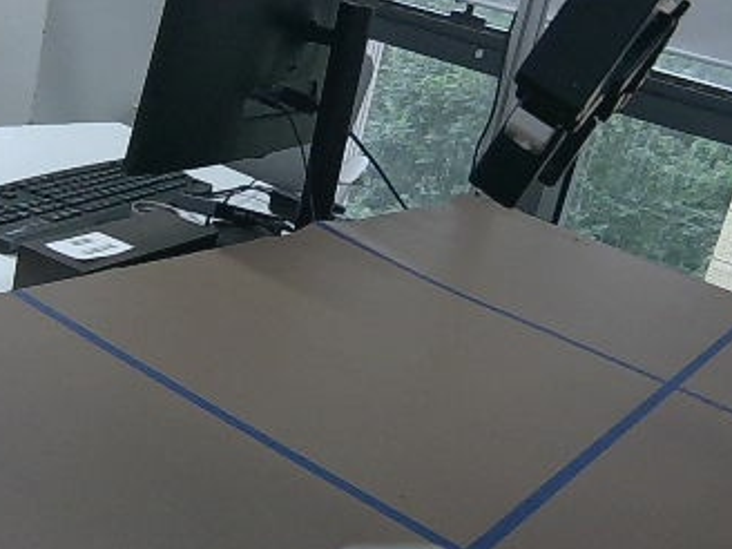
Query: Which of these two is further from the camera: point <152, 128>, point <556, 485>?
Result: point <152, 128>
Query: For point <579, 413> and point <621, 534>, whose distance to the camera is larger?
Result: point <579, 413>
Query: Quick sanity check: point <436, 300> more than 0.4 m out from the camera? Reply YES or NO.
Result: YES
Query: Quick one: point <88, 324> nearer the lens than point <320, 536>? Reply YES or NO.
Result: NO
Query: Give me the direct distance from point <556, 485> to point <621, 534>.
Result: about 0.056 m
